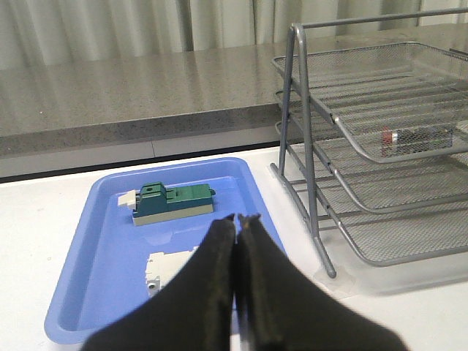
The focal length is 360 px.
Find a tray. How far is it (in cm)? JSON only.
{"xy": [101, 285], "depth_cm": 43.7}
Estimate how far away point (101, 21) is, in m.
1.12
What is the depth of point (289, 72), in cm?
49.3
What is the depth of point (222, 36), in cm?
116.1
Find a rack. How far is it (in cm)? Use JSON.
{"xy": [377, 113], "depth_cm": 45.9}
